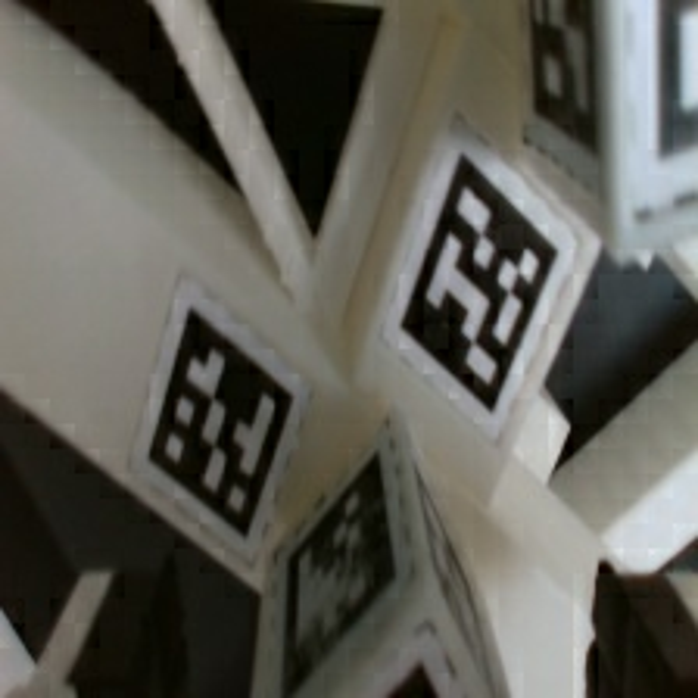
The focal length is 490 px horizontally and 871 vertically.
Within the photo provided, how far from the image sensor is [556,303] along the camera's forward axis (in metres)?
0.087

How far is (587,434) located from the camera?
0.660 ft

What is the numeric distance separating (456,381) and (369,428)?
1.7 centimetres

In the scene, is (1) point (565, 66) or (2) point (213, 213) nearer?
(1) point (565, 66)

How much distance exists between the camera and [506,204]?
0.274ft

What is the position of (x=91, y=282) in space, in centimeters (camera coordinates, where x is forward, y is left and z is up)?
(8.5, 4.5, 0.6)

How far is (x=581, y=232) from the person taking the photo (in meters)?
0.085

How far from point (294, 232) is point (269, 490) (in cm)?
2.8

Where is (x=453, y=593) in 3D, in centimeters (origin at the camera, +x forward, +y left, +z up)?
(7.0, -1.4, -2.0)

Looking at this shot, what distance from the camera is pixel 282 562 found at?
0.292 feet

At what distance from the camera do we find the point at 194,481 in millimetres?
93

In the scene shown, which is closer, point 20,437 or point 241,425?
point 241,425

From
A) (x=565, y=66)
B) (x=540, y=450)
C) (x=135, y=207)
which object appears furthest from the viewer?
(x=540, y=450)

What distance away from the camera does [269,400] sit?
90mm

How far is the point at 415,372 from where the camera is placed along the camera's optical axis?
0.090 metres

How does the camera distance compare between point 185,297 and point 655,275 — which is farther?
point 655,275

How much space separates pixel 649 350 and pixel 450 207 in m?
0.146

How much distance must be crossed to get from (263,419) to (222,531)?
1.6cm

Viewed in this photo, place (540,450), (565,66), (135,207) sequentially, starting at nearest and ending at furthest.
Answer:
(565,66) < (135,207) < (540,450)

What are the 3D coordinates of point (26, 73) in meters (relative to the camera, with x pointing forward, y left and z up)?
(0.082, 0.055, 0.025)

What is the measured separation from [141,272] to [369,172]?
41 mm

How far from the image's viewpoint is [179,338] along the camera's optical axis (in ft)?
0.286

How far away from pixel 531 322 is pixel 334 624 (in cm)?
4.6
